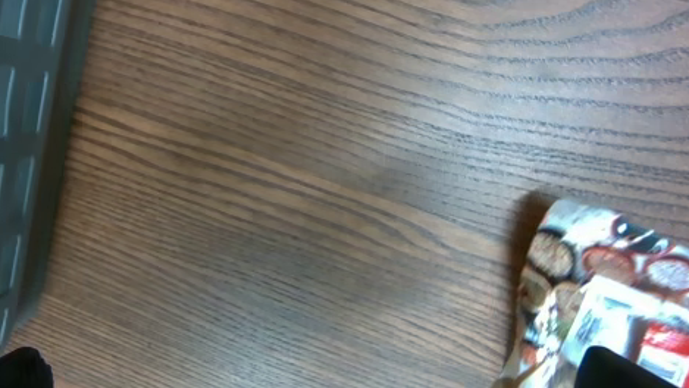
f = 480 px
Question: What's the distance to the point at 679,71 from the camera position?
Answer: 0.225 m

Question: Is the camera more than 0.1 m away from the point at 573,230? Answer yes or no.
Answer: Yes

Question: Is it the case that the point at 319,319 lies farther from the camera than the point at 11,72? Answer yes or no.
Answer: Yes

Question: Let me know the depth of the point at 138,282.
Answer: 0.248 m

Question: Tell me the distance from the viewpoint to the point at 329,134.
Answer: 0.233 m

Question: Work out how far the point at 188,290 is from the camera's viewpoint.
Answer: 0.248 m

